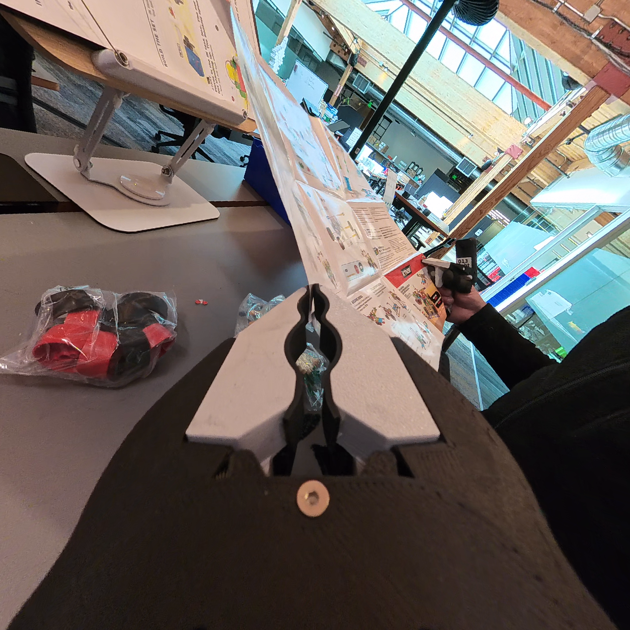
What's the depth to the grey flat-topped desk at (102,259) in inches? Answer in JSON. Answer: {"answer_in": 12.0}
What's the depth to point (427,409) in inches? Answer in JSON. Answer: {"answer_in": 2.8}
What's the depth to the flat base plate at (129,191) in inches? Answer in JSON. Answer: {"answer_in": 15.8}
What's the depth to point (18,573) in inches? Answer in JSON. Answer: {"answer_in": 5.6}
What's the depth to point (106,216) in inches? Answer in JSON. Answer: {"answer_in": 13.7}
What's the depth to point (590,28) in inches? Answer in JSON. Answer: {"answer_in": 105.9}
